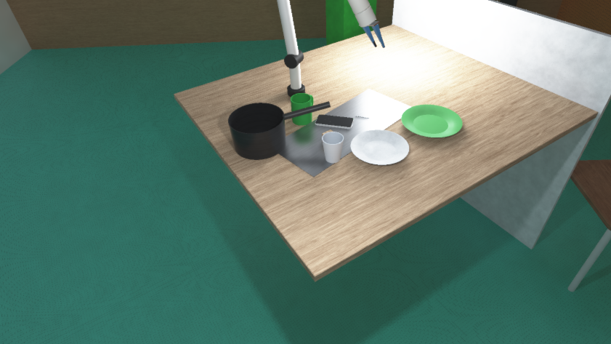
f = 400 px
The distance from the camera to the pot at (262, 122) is 1.53 metres.
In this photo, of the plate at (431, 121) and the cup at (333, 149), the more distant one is the plate.
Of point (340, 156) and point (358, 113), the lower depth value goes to point (340, 156).
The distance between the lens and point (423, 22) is 2.10 metres.
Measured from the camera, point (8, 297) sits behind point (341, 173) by 0.67 metres.
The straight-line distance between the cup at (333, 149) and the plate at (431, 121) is 0.47 metres.
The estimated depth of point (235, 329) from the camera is 1.83 metres.
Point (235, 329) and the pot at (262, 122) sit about 0.97 metres from each other.
